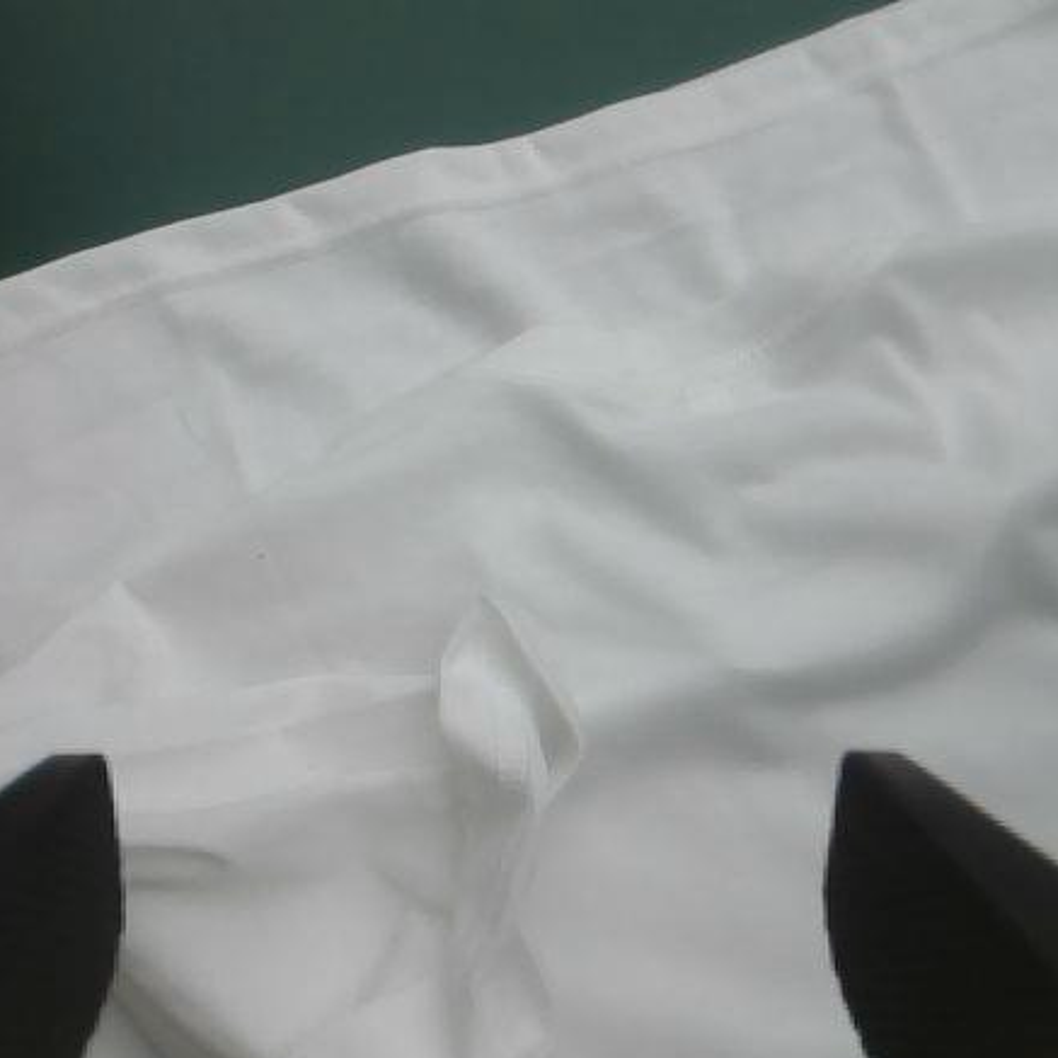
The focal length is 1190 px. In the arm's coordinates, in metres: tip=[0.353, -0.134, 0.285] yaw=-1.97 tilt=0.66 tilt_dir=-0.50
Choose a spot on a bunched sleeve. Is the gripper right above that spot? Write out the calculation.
Bunched sleeve: pixel (313, 751)
Going straight down, the gripper lands at: (426, 870)
Gap right in the image ≈ -0.031 m
Gap up in the image ≈ 0.032 m
Image right, in the arm's axes = (cos(yaw), sin(yaw)) = (cos(-1.97), sin(-1.97)) = (-0.389, -0.921)
Image up, in the arm's axes = (-sin(yaw), cos(yaw)) = (0.921, -0.389)
Move = gap right · image right + gap up · image up = -0.031 · (-0.389, -0.921) + 0.032 · (0.921, -0.389) = (0.042, 0.016) m
Goal = tip + move = (0.353, -0.134) + (0.042, 0.016) = (0.395, -0.118) m
Distance to move = √(0.042² + 0.016²) = 0.045 m
Lined up (within 0.02 m)? 0.045 ≥ 0.02, so no
